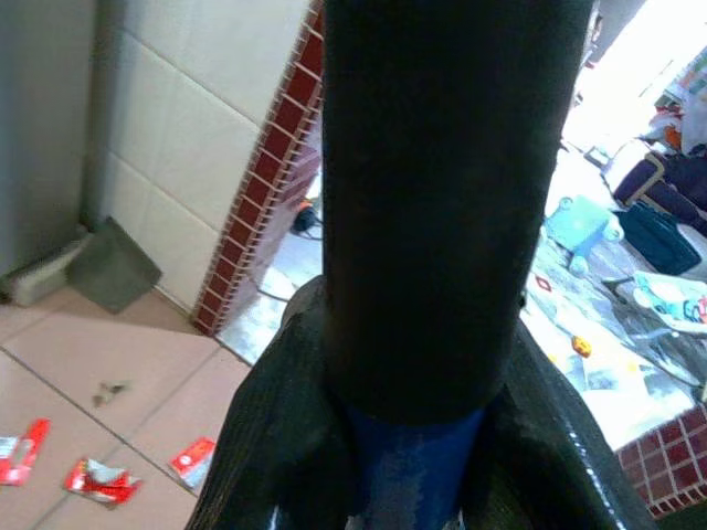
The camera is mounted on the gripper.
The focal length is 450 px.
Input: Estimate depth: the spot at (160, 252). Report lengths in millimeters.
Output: 947 millimeters
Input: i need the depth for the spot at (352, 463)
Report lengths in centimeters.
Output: 6.2 centimeters
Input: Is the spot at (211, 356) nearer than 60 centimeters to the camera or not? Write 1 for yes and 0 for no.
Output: 0
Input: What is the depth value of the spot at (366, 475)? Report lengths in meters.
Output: 0.064 meters
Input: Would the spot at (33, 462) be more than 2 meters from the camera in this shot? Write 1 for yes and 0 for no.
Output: 0
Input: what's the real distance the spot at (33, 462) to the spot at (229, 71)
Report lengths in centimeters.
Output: 68.0 centimeters
